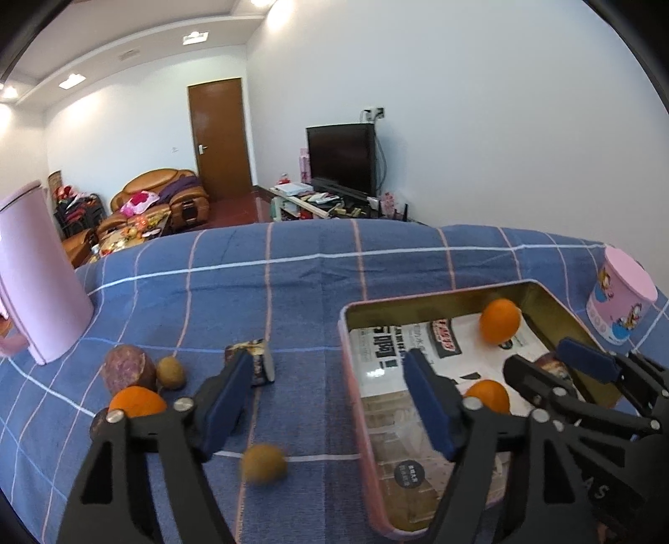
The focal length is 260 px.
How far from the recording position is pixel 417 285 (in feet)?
0.76

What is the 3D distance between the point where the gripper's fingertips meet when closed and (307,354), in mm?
76

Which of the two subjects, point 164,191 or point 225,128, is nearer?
point 164,191

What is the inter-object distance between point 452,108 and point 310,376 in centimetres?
127.3

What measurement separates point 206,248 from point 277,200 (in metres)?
2.16

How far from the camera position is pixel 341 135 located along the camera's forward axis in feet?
4.71

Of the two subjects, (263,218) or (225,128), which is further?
(225,128)

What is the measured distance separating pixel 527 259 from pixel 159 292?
424 mm

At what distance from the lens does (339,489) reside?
11.2 cm

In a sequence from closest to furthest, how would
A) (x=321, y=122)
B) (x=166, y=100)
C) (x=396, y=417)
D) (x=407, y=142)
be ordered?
(x=396, y=417) < (x=407, y=142) < (x=321, y=122) < (x=166, y=100)

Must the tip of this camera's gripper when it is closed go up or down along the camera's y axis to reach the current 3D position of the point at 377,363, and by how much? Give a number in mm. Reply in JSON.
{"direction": "down", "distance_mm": 24}

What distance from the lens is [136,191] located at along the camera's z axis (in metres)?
2.64

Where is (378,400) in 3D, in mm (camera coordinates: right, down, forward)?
(35, 79, 162)

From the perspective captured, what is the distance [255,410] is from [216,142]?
432.1 centimetres

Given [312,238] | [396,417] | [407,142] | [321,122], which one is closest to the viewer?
[396,417]

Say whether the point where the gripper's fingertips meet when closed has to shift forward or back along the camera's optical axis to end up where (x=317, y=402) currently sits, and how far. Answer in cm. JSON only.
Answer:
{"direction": "forward", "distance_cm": 3.4}

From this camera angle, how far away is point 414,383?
0.10 metres

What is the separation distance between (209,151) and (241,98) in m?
1.04

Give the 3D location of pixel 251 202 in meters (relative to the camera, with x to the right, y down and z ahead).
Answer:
(-1.108, -1.234, 3.517)

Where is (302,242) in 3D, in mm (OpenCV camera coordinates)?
(-25, -44, 250)

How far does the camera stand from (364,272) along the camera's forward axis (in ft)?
0.78

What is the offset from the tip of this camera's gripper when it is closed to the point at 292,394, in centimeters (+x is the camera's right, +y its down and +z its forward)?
(-2.5, 4.3, 4.0)

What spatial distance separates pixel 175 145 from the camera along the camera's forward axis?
3.00 meters

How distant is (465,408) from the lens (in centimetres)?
6.8

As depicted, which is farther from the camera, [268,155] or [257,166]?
[257,166]

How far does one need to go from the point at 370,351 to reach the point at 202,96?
4.47 m

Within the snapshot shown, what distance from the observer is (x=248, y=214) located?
3.05m
